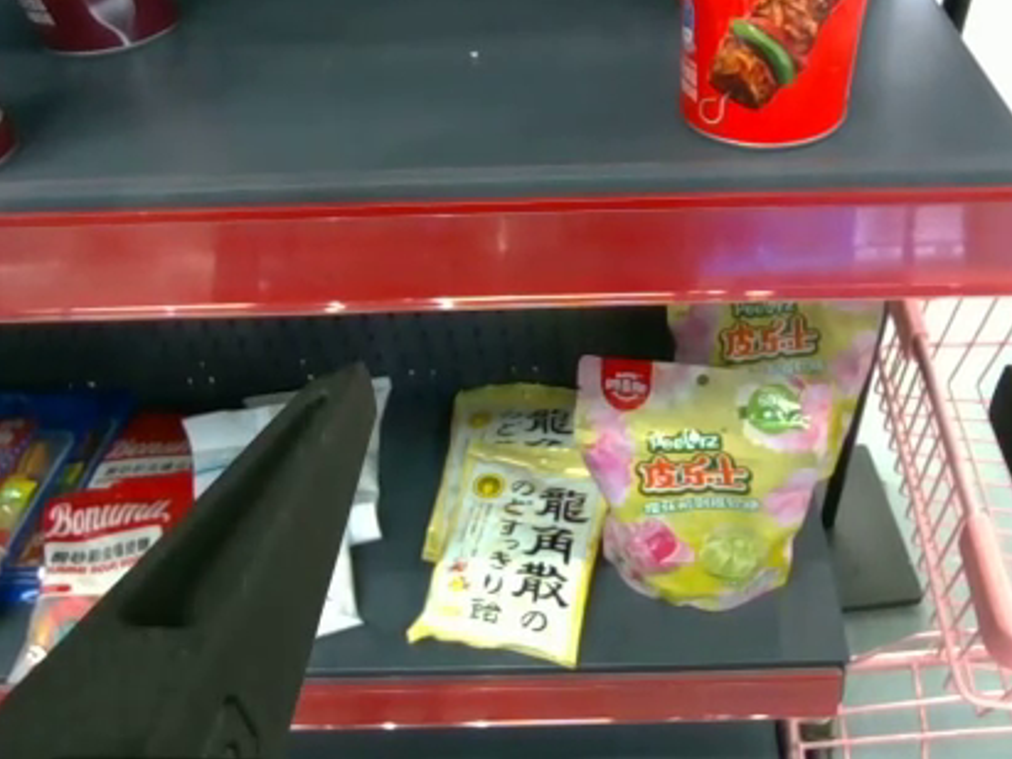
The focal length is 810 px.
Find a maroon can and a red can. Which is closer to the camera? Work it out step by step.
Maroon can: pixel (97, 13), depth ≈ 37.8 cm
Red can: pixel (771, 25), depth ≈ 27.4 cm
Compare the depths: 27.4 < 37.8
Answer: red can
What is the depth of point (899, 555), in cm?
119.9
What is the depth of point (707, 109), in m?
0.302
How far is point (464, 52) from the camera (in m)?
0.380
